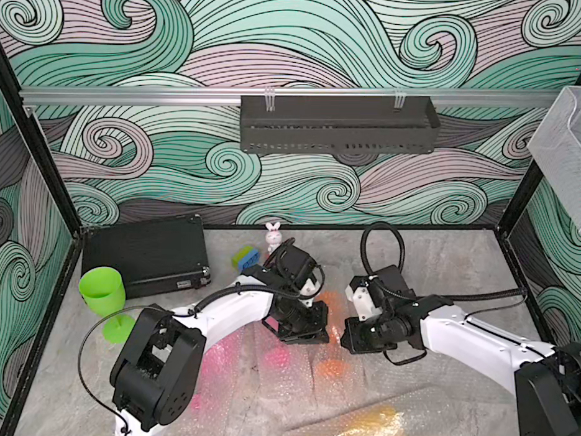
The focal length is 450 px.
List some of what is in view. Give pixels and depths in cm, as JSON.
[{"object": "yellow wine glass wrapped", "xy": [382, 428], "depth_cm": 79.5}]
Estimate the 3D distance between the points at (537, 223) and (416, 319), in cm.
69.1
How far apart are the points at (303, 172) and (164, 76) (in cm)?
39.4
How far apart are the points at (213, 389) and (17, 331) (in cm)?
48.8
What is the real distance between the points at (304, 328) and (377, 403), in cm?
19.6
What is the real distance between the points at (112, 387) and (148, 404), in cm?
6.4
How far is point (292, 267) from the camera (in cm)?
79.1
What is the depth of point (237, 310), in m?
0.639
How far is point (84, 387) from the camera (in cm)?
52.8
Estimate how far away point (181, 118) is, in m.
1.039
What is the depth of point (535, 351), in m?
0.516
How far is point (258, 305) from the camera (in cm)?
70.3
